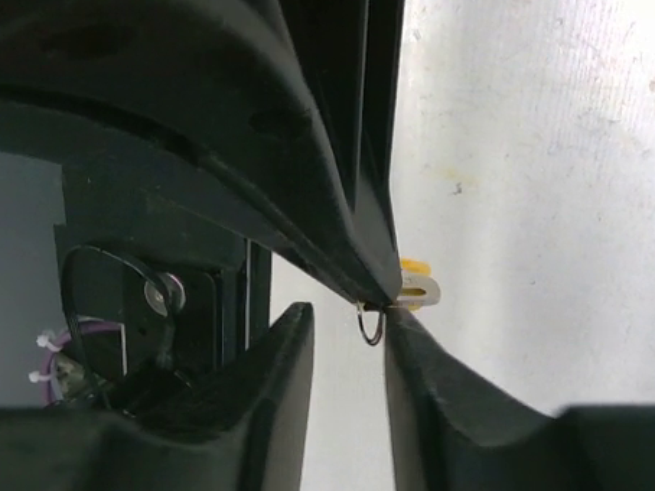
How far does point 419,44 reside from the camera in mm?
291

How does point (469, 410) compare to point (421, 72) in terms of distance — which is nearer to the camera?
point (469, 410)

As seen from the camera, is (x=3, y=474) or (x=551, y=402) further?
(x=551, y=402)

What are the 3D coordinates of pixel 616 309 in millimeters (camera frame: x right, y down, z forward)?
(153, 34, 291)

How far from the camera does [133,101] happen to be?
65 mm

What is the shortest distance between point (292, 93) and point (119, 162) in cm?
3.1

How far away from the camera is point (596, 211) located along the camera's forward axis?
283 mm

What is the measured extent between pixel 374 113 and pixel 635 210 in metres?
0.205

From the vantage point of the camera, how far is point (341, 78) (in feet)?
0.362

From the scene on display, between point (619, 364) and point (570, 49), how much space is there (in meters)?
0.167

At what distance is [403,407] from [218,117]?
0.196 ft

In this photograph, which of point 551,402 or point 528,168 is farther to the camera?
point 551,402

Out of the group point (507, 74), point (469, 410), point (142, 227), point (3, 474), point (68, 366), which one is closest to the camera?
point (3, 474)

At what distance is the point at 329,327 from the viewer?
1.146 ft

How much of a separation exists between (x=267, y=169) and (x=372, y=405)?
289mm

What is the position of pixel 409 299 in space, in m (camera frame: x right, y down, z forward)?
(0.022, 0.015, 0.152)

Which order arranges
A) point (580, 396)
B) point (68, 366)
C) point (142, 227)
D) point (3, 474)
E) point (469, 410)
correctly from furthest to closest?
1. point (68, 366)
2. point (142, 227)
3. point (580, 396)
4. point (469, 410)
5. point (3, 474)

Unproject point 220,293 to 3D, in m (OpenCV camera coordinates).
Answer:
(-0.068, 0.031, 0.366)

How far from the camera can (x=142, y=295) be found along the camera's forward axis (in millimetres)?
378

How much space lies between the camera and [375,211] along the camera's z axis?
0.426 feet

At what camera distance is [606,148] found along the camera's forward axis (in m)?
0.274

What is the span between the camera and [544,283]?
0.986 feet

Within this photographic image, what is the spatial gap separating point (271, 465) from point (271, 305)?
0.278 m
